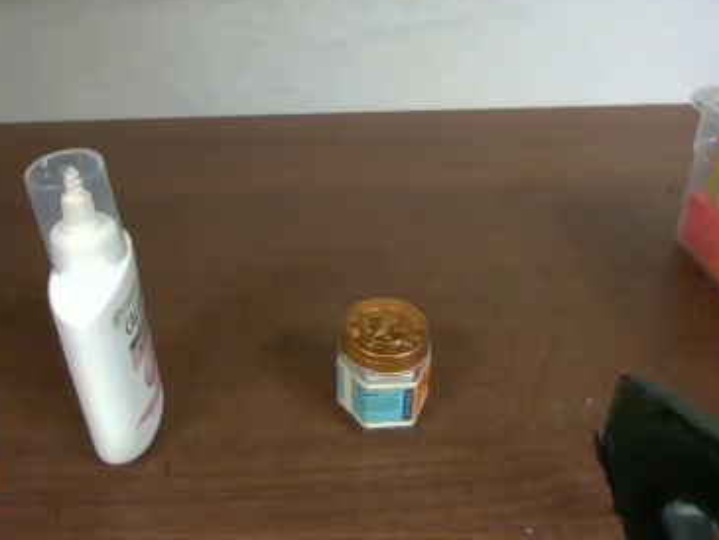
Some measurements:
Splitting the image with a vertical line between the bottle located at 95,290 and the jar, is the jar in the right or left part? right
If the robot finishes with the jar and moves on to the bottle located at 95,290, is its sideways motion in the image to the left or right? left
